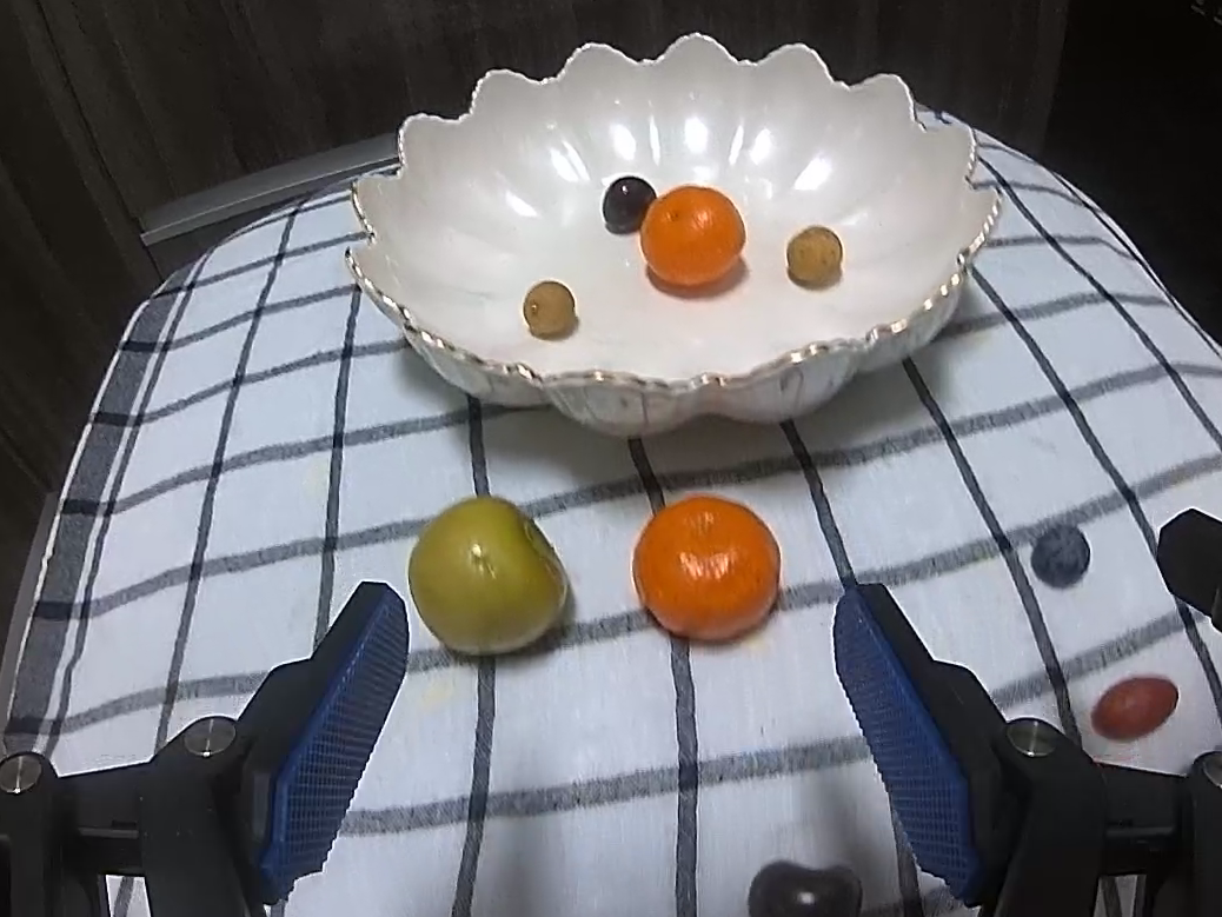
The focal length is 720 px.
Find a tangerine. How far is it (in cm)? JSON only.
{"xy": [703, 553], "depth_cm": 20.5}
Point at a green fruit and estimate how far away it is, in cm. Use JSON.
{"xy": [487, 585], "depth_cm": 19.8}
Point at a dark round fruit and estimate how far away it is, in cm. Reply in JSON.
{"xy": [802, 910], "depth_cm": 14.2}
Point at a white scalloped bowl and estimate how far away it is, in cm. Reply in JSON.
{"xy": [487, 208], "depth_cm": 36.8}
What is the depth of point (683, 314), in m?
0.32
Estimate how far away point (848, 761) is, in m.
0.18
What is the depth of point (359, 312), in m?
0.34
